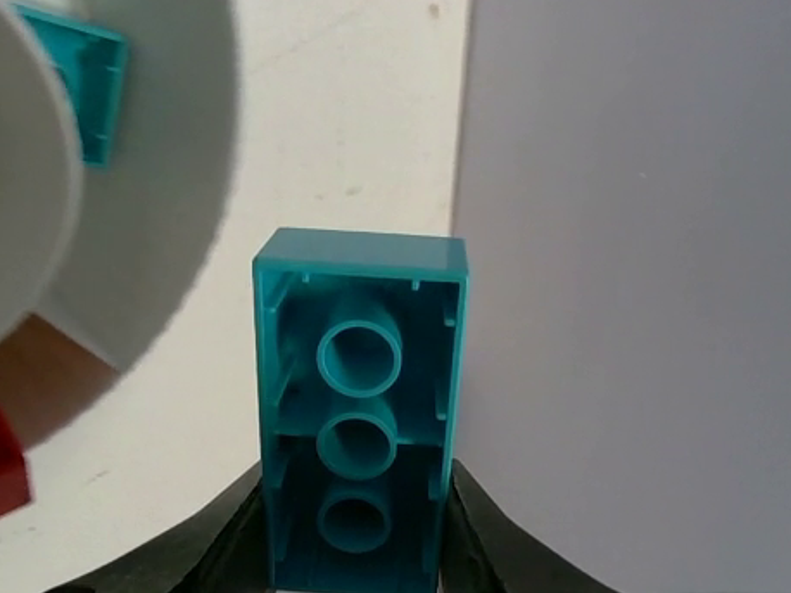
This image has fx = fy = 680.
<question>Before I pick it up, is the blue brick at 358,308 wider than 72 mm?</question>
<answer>No</answer>
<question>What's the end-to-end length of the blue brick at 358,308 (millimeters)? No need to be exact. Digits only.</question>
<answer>63</answer>
